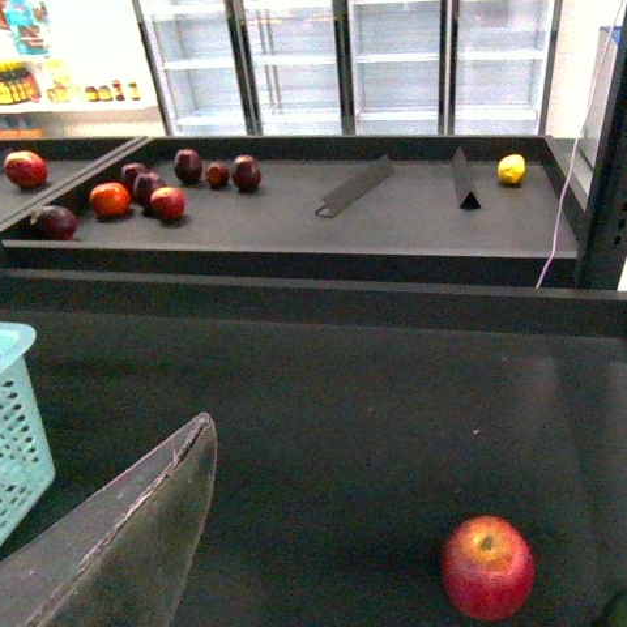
Is the apple located at (x=486, y=558) to the gripper's left or to its right?
right
Estimate the vertical offset, in the tool frame, from the end-effector axis to the apple located at (x=486, y=558). No need to be exact.
0.32 m down
I want to know how far the apple located at (x=486, y=558) is from the camera. No need to be exact.
about 0.43 m
